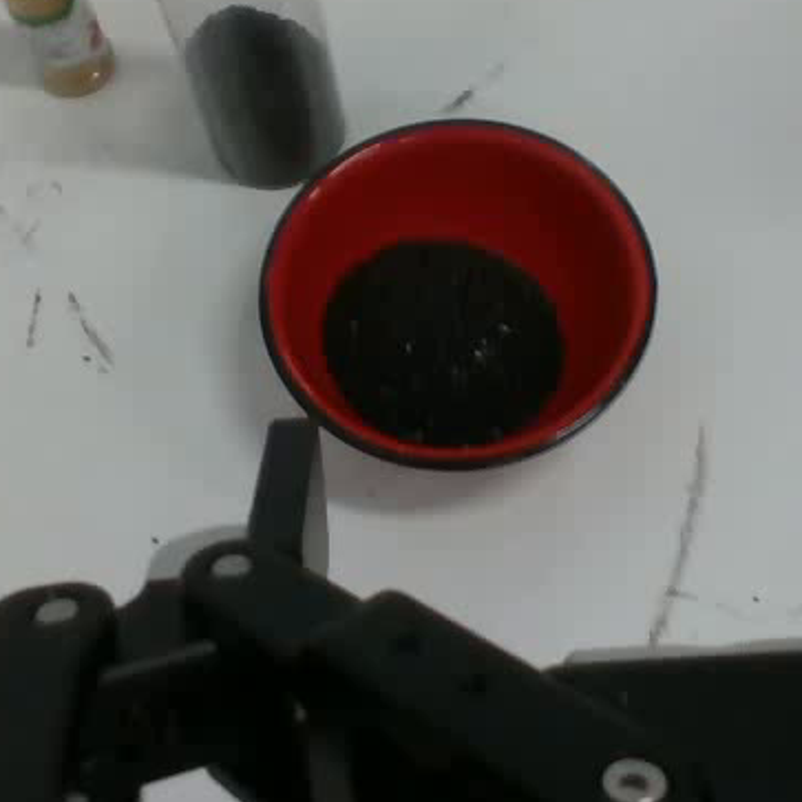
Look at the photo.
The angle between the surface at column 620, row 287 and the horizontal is 69 deg.
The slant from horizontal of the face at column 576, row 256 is 65 deg.
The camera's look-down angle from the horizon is 66 deg.
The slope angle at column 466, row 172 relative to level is 69 deg.
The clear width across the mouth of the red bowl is 0.141 m.
